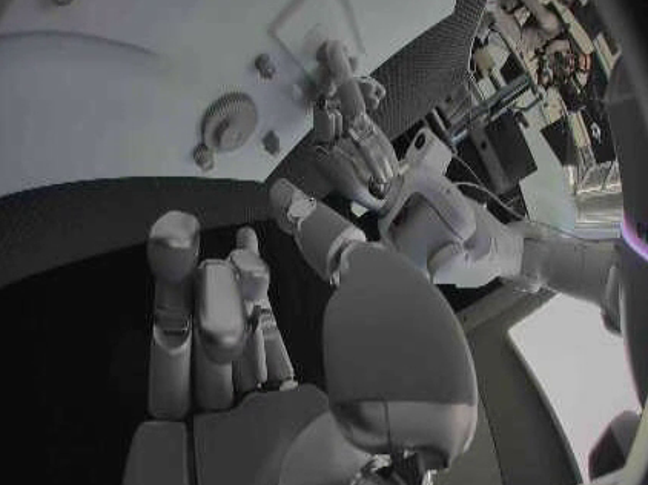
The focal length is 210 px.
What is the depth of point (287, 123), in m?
0.256
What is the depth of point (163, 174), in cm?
19.0
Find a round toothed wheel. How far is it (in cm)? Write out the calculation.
Pixel: (228, 122)
Opposite edges: (206, 145), (252, 99)
Size in pixels = √((252 − 206)² + (145 − 99)²) = 65 px
Real size ≈ 5.8 cm
Depth = focal length × real size / size in pixels = 210 × 5.8 / 65 = 18.7 cm
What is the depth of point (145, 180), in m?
0.183
